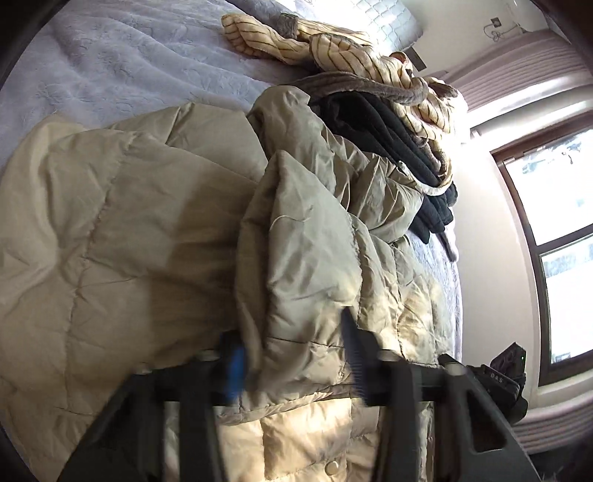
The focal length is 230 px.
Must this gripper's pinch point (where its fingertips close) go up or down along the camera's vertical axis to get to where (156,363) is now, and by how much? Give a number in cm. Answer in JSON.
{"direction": "down", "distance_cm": 2.0}

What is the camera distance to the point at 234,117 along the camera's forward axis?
152 millimetres

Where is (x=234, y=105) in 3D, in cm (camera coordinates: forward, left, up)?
(22.4, 7.8, 17.6)

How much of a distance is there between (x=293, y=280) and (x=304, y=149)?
0.124m

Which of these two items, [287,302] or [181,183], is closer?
[287,302]

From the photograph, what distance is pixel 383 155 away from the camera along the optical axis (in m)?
0.315

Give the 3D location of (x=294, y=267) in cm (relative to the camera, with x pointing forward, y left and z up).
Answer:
(9.9, 0.3, -0.6)

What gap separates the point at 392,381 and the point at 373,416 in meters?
0.180

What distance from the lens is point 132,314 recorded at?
9.1 cm

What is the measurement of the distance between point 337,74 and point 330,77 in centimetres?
1.0

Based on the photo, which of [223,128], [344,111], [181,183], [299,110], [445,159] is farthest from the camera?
[445,159]

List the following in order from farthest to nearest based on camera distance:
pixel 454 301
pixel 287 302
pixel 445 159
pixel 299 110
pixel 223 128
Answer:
pixel 454 301 > pixel 445 159 > pixel 299 110 > pixel 223 128 > pixel 287 302

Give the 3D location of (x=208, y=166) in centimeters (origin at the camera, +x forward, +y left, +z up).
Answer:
(13.0, 5.9, 5.6)

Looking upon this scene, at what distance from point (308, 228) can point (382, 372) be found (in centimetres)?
7.0

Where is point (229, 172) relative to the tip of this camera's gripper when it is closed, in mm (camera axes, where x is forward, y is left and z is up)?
(6, 45, 87)

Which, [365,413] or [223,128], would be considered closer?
[223,128]

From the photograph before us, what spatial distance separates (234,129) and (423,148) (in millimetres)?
381

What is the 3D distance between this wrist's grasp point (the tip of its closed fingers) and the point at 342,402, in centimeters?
10.8

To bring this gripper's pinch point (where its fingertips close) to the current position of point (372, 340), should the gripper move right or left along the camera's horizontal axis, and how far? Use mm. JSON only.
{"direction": "right", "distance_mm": 31}

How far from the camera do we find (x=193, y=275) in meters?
0.115

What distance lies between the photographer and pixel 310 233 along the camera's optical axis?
10.7 centimetres

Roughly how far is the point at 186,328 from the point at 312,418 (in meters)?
0.118

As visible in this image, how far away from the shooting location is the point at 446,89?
0.309m

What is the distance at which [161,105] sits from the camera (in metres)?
0.162

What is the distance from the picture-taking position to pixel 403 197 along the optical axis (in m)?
0.242

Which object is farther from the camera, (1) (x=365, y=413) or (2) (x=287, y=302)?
(1) (x=365, y=413)

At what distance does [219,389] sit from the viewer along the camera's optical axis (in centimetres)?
6.5
